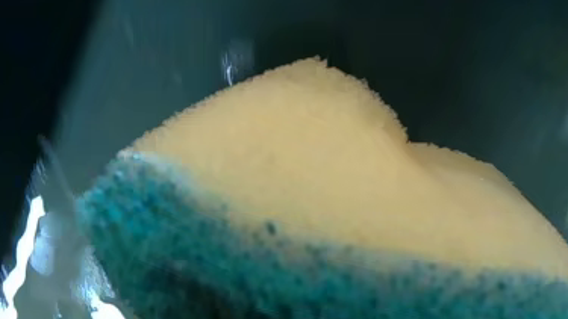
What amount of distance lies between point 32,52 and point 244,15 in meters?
0.049

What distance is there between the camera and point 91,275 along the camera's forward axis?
141 mm

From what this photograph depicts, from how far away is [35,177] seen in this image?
0.446 feet

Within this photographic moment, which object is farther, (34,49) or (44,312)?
(44,312)

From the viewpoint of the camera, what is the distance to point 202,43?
0.130 meters

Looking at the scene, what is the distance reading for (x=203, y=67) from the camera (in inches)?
5.14

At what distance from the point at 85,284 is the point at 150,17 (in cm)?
7.5

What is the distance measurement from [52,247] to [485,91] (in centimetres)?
12.6

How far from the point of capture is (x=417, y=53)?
0.128m

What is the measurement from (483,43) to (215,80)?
0.232 ft

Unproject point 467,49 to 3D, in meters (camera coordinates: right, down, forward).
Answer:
(0.048, -0.029, 0.128)

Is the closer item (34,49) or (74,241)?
(34,49)

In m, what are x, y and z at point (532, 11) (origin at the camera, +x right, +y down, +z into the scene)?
(0.065, -0.039, 0.126)

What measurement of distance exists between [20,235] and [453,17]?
0.425ft

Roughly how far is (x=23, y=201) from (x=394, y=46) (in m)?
0.106

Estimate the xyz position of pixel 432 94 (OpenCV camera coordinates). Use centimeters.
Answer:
(4.0, -1.7, 13.0)

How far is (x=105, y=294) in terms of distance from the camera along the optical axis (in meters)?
0.142

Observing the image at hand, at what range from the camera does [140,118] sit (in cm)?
13.2

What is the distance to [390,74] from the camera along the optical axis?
0.129 m

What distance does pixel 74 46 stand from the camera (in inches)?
5.01
